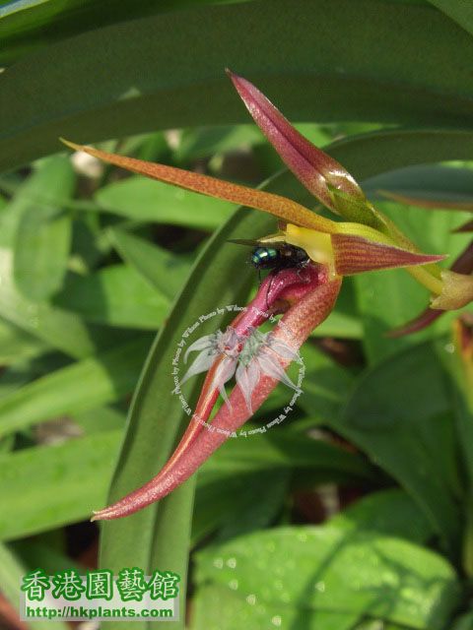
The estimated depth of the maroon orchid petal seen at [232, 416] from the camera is 12.5 centimeters.
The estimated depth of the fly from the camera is 13.6 centimeters.
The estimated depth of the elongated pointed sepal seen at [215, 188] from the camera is 12.1 centimeters.
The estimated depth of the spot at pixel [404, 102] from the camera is 16.6 centimeters.
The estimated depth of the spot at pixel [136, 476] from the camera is 17.2 centimeters.
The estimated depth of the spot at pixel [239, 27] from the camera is 15.9 centimeters.
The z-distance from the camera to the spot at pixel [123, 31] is 15.7 centimeters.
